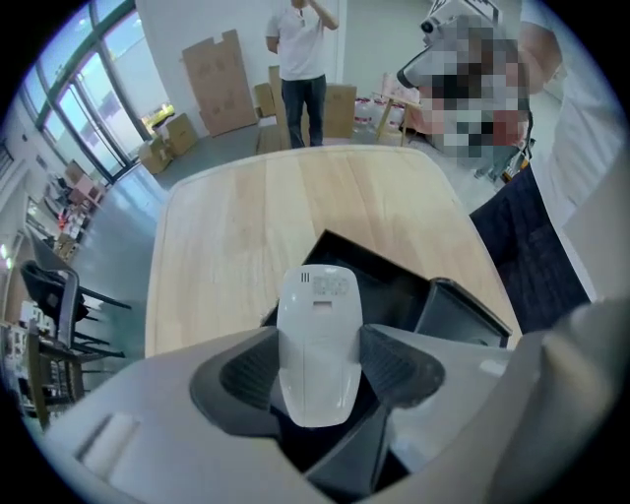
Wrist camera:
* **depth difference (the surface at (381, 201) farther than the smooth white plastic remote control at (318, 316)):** 15.4 cm
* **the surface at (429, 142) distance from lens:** 153.4 cm
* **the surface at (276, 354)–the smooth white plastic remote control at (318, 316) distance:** 4.5 cm
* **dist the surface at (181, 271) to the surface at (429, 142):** 278.6 cm
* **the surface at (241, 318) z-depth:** 17.7 cm
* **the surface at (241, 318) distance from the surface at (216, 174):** 34.8 cm
